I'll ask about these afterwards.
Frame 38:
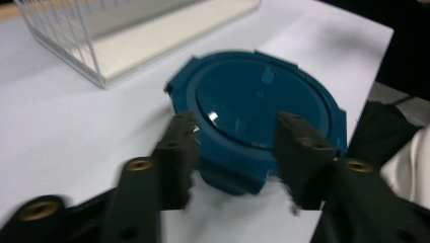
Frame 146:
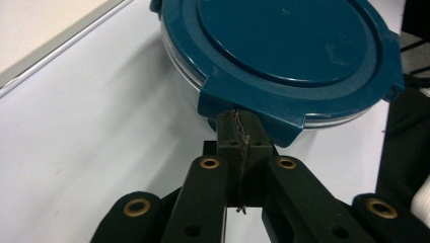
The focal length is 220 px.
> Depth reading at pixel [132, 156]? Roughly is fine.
Approximately 0.15 meters.
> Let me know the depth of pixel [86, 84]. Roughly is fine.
Approximately 0.17 meters.
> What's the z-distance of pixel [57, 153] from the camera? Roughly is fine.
Approximately 0.14 meters.
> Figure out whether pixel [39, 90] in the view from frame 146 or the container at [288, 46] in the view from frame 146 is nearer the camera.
The container at [288, 46] in the view from frame 146.
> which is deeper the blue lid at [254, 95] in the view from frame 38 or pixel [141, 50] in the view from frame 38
Pixel [141, 50] in the view from frame 38.
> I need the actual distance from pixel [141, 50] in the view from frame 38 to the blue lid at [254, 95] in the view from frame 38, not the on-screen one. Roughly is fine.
Approximately 0.20 meters.
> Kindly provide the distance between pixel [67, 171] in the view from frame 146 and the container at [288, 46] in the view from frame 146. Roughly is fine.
Approximately 0.15 meters.
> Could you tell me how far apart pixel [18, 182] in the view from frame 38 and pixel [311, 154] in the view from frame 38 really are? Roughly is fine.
Approximately 0.23 meters.
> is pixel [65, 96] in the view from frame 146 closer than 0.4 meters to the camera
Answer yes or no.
Yes.
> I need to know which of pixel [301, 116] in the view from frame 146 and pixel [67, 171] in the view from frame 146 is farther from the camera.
Pixel [67, 171] in the view from frame 146.
